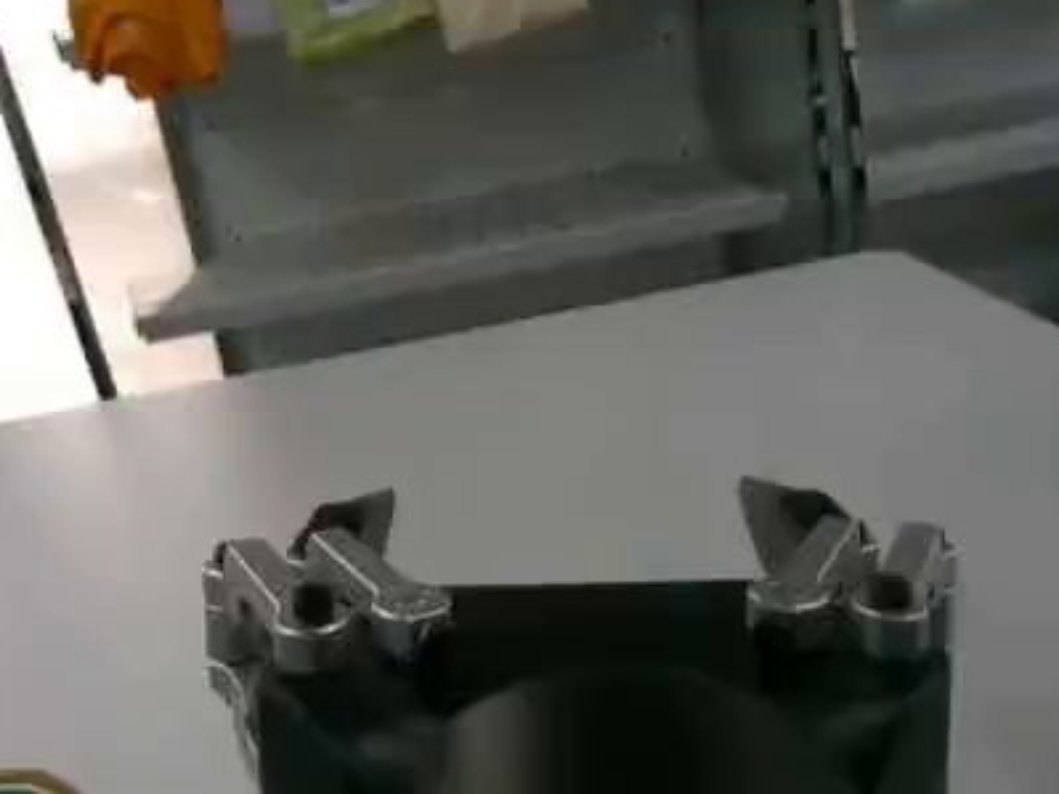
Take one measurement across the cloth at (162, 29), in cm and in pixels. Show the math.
Physical size ≈ 18.9 cm
Edges: (74, 45), (221, 19)
Size in the image = √((221 - 74)² + (45 - 19)²) = 149 px
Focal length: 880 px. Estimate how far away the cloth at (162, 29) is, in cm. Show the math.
Depth = focal length · physical size / size in the image = 880 · 18.9 / 149 = 111.6 cm
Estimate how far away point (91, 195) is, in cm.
170.9
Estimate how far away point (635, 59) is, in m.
1.495
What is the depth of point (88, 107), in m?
1.659
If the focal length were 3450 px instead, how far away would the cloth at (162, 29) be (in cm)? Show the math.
Depth = focal length · physical size / size in the image = 3450 · 18.9 / 149 = 437.6 cm
